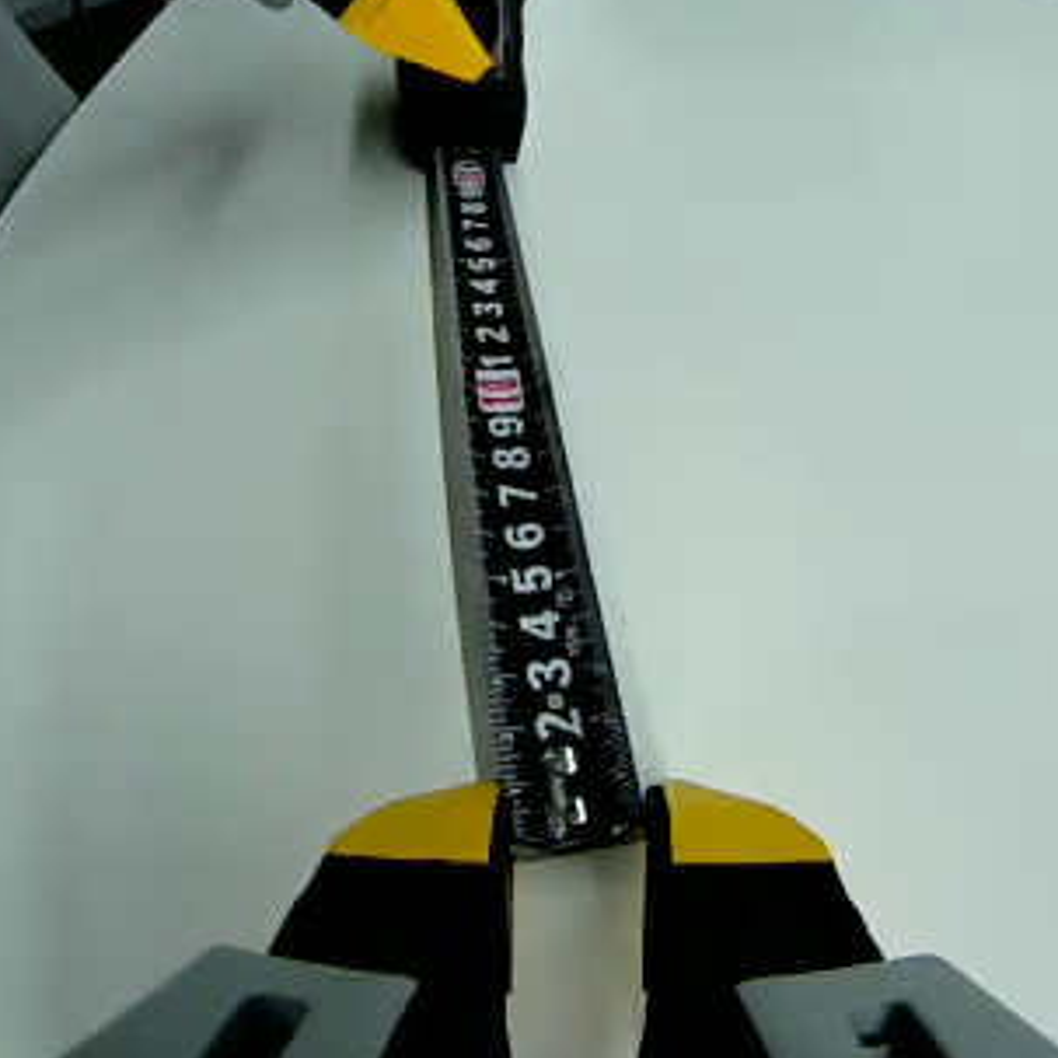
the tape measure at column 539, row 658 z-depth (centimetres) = 13
